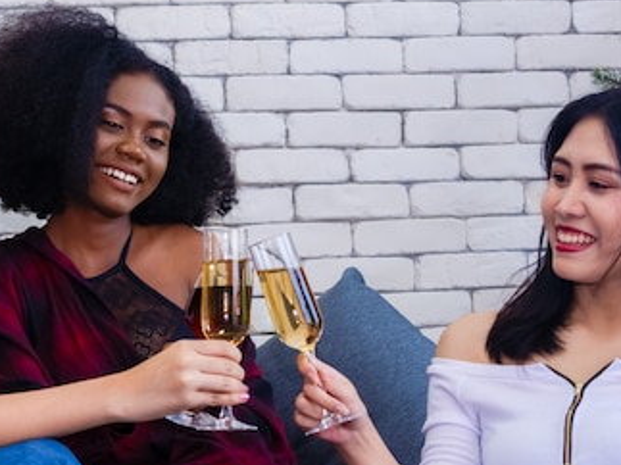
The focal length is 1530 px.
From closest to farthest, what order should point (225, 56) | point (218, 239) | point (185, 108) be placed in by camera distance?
point (218, 239), point (185, 108), point (225, 56)

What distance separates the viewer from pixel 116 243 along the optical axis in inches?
98.4

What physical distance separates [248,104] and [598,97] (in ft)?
4.31

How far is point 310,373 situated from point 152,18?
1.58m

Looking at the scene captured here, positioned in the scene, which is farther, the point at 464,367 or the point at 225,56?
the point at 225,56

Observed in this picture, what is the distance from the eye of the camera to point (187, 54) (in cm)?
334

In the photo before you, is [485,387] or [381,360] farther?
[381,360]

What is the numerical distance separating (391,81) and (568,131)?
125 cm

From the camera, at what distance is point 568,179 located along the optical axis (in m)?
2.13

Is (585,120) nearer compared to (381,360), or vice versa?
(585,120)

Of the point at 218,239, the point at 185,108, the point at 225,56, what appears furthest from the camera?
the point at 225,56

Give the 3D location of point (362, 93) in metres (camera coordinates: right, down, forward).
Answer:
(0.11, -0.31, 3.41)

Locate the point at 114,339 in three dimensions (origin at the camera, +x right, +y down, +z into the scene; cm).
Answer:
(-31, 17, 237)

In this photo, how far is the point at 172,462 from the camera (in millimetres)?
2291

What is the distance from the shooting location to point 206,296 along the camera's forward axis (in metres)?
1.89

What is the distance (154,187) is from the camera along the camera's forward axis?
2487 mm

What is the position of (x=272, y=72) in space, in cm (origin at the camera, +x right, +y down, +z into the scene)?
(-8, -35, 337)

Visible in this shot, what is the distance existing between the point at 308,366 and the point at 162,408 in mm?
195

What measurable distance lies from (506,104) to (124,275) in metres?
1.30

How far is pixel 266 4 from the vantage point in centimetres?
337

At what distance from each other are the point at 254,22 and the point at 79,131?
1.01m

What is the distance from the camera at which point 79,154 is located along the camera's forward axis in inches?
95.3

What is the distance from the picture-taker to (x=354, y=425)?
77.9 inches
